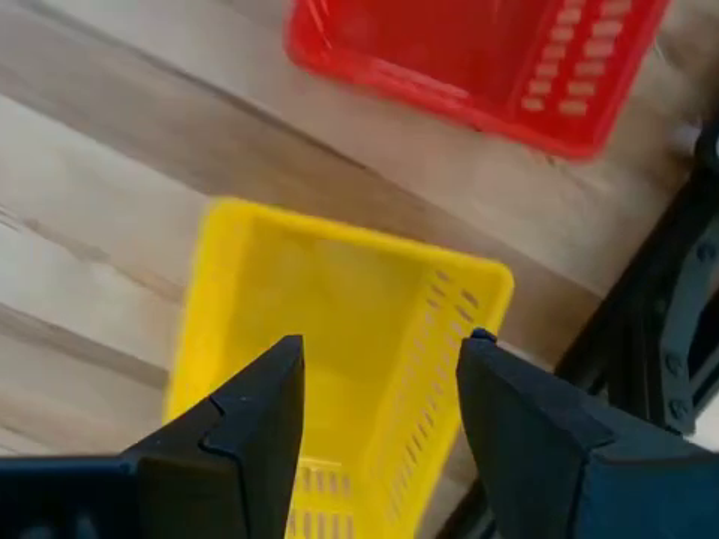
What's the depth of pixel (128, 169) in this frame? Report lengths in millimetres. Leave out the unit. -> 210
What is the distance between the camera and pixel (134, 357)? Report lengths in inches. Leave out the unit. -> 9.5
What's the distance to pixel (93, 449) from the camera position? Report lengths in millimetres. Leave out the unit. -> 252
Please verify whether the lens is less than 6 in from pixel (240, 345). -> no
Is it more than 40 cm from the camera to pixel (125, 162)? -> no
